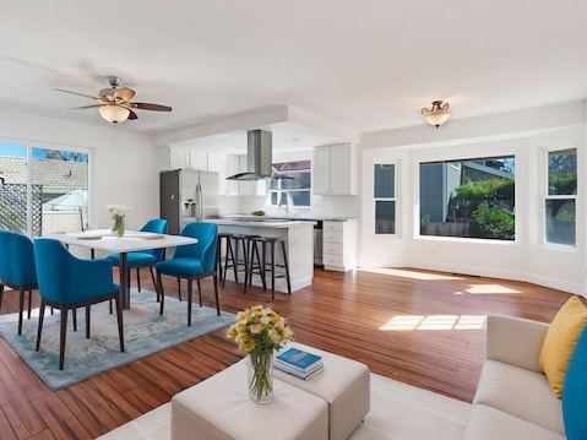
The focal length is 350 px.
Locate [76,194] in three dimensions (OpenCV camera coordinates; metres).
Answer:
(-3.55, -0.42, 5.36)

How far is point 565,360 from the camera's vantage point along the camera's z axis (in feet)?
5.52

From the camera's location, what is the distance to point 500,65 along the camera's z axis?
3.51 metres

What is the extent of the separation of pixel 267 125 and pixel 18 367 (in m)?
3.82

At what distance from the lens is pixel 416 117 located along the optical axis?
5433 millimetres

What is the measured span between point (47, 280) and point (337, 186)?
4.97 metres

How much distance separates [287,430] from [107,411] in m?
1.27

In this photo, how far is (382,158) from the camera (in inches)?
266

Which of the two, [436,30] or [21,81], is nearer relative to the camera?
[436,30]

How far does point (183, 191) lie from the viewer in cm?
616

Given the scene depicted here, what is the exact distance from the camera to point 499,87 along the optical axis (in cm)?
416

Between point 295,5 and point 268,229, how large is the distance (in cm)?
308

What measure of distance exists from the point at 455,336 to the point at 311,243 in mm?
2372

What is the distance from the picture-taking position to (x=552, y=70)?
3690 millimetres

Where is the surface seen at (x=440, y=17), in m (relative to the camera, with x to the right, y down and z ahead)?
(1.02, -1.42, 2.56)

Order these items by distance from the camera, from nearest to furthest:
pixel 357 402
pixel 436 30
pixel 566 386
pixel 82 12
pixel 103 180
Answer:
pixel 566 386 → pixel 357 402 → pixel 82 12 → pixel 436 30 → pixel 103 180

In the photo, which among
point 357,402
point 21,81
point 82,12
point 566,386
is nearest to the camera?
point 566,386

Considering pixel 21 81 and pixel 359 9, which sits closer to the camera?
pixel 359 9

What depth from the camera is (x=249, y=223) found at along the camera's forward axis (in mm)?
4950

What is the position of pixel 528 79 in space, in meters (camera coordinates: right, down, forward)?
(2.41, -1.47, 3.91)

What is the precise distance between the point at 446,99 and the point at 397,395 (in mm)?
3642

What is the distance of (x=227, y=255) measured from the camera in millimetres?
5110

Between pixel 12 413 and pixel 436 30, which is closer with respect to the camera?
pixel 12 413
